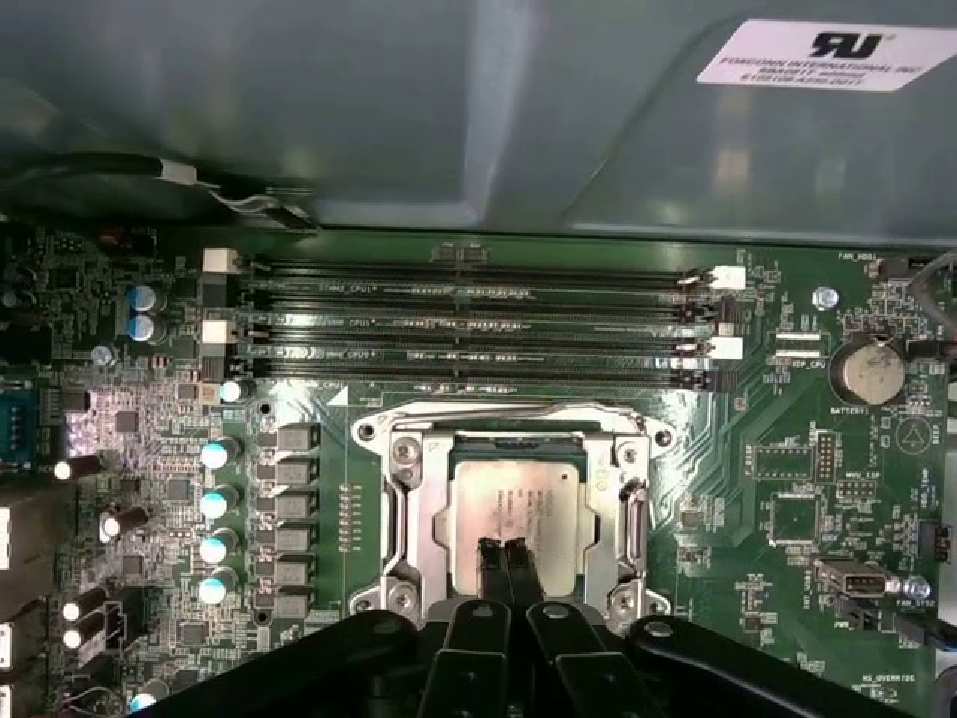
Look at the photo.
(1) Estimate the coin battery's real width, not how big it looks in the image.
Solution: Approximately 2.3 cm.
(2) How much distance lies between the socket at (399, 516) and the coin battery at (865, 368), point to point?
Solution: 15.6 cm
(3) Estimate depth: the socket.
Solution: I'd say 18.6 cm.
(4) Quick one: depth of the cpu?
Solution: Looks like 18.4 cm.
